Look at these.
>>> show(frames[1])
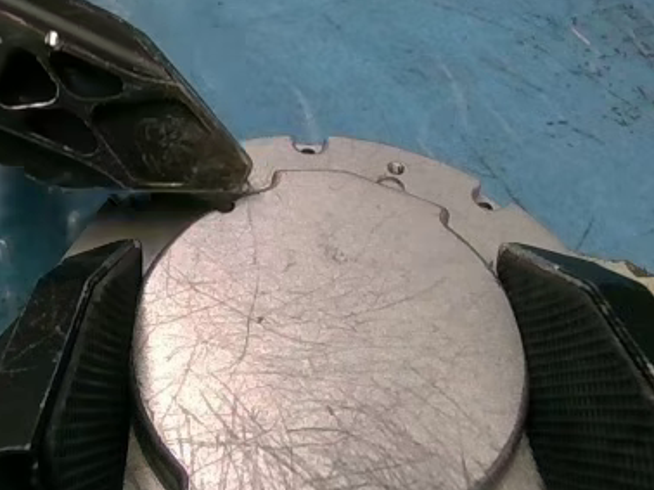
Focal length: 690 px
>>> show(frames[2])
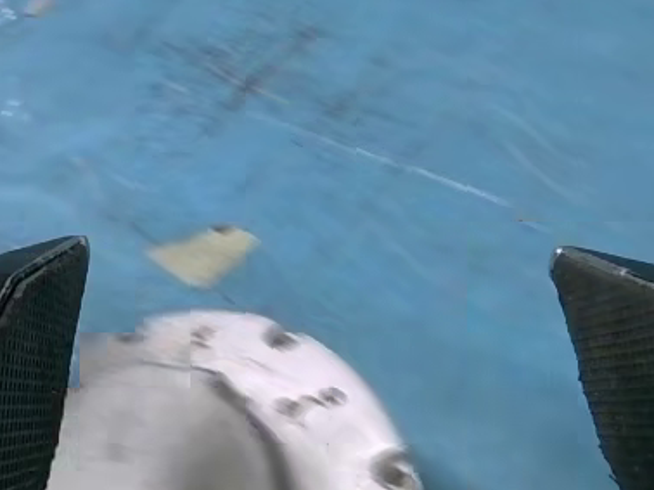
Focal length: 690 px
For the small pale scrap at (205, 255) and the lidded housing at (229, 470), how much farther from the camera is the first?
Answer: 86 mm
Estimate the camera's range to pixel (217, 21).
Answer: 302 mm
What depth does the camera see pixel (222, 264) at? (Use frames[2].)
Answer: 202 mm
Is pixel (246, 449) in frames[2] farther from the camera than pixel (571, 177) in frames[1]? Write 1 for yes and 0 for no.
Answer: 0
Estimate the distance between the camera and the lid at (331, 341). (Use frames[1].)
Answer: 93 mm
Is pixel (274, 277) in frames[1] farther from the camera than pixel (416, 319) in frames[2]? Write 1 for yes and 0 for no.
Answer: 0
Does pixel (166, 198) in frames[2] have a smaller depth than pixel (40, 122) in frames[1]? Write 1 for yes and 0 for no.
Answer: 0
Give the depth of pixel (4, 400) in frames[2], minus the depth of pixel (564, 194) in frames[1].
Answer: -115 mm
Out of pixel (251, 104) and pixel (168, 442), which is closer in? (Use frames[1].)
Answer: pixel (168, 442)
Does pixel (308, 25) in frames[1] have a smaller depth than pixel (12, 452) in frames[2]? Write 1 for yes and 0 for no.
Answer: 0
